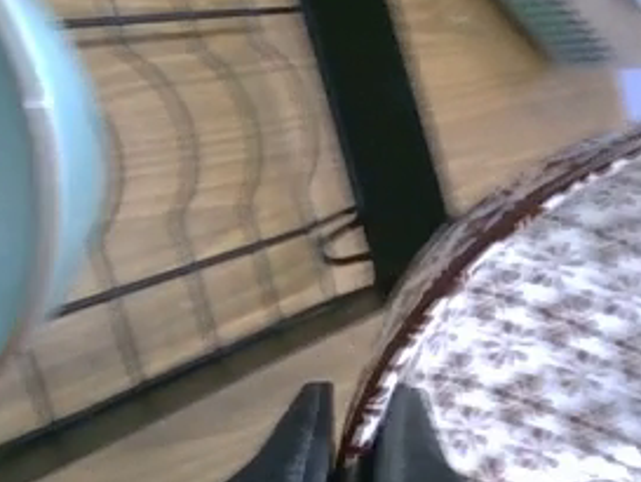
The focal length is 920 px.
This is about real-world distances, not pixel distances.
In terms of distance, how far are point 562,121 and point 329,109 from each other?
0.894ft

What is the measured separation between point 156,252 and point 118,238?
0.055ft

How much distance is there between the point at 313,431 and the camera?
0.119 metres

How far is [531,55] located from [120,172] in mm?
353

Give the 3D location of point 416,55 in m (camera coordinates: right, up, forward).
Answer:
(0.054, 0.102, 0.511)

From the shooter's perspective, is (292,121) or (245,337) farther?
(292,121)

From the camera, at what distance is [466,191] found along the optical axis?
1.708 feet

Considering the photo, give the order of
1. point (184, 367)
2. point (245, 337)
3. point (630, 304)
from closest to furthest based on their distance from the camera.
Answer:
point (630, 304)
point (184, 367)
point (245, 337)

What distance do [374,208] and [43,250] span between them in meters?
0.233

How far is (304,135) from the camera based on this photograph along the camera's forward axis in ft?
1.408

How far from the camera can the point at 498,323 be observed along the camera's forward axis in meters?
0.156

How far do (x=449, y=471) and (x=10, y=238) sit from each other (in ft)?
0.465

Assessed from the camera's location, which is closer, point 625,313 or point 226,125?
point 625,313

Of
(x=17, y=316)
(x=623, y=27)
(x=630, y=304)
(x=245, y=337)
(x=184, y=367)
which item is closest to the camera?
(x=630, y=304)

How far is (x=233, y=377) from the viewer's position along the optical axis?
0.368m

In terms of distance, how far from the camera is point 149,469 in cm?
33.2

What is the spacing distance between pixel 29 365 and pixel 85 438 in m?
0.032

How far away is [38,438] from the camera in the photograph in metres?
0.303

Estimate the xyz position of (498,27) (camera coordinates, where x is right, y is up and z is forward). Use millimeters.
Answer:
(114, 136, 586)

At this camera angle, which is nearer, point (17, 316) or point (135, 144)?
point (17, 316)

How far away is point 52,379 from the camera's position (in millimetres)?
312

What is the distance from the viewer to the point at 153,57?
373mm

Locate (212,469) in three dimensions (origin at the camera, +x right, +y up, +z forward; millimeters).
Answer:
(-41, -87, 353)
